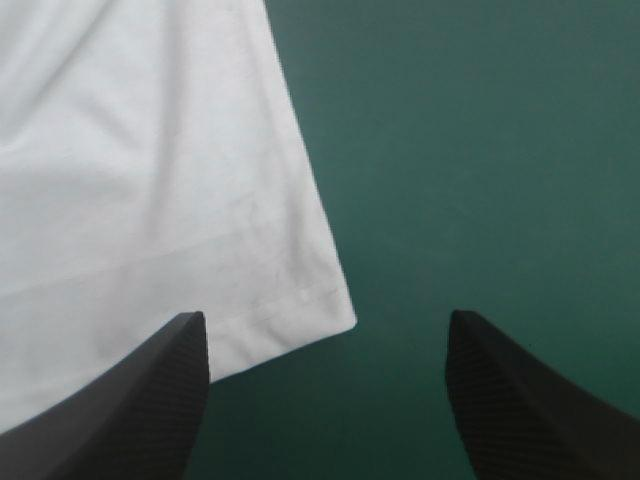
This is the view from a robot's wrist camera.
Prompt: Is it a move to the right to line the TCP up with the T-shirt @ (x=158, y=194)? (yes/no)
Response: No

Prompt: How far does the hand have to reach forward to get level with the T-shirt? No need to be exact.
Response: Approximately 83 mm

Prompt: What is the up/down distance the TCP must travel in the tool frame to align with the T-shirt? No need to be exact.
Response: Up 12 mm

